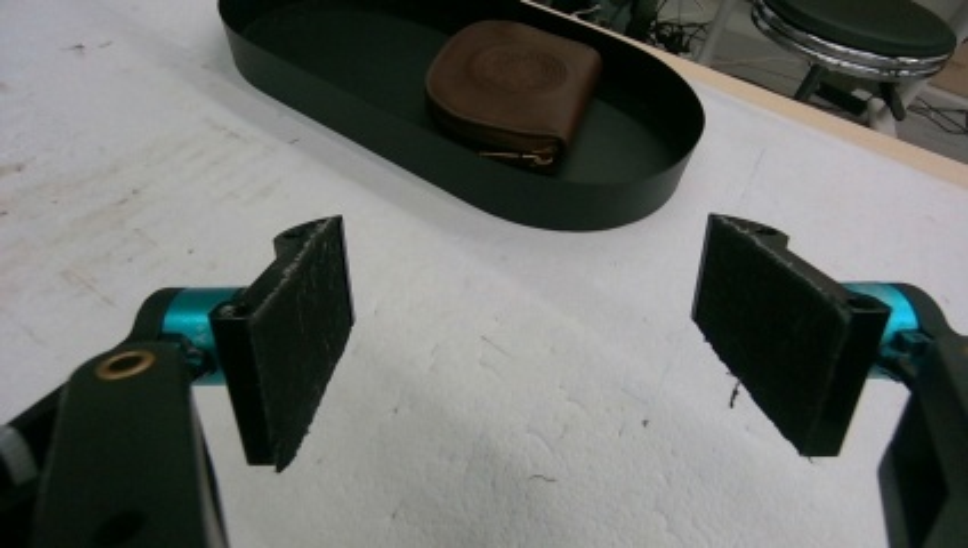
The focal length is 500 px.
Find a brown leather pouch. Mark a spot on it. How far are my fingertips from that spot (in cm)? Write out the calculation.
Where the fingertips would meet: at (522, 302), depth ≈ 11.2 cm
Brown leather pouch: at (512, 74), depth ≈ 26.3 cm
Forward = object depth - fingertip depth = 26.3 - 11.2 = 15.1 cm
Right of the fingertips ≈ 0.7 cm
Down from the fingertips ≈ -11.2 cm
Distance = sqrt(forward^2 + right^2 + down^2) = sqrt(15.1^2 + 0.7^2 + (-11.2)^2) = 18.8 cm
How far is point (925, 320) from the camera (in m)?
0.079
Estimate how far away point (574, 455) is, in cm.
16.3
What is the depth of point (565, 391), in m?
0.178
